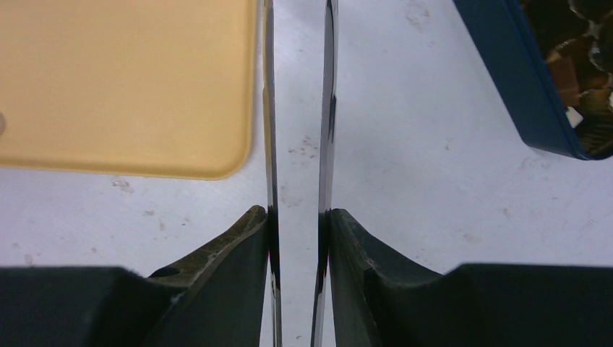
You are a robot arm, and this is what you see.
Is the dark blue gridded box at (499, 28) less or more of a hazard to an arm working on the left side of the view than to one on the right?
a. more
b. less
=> b.
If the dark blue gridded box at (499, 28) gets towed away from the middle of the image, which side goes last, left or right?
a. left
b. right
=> a.
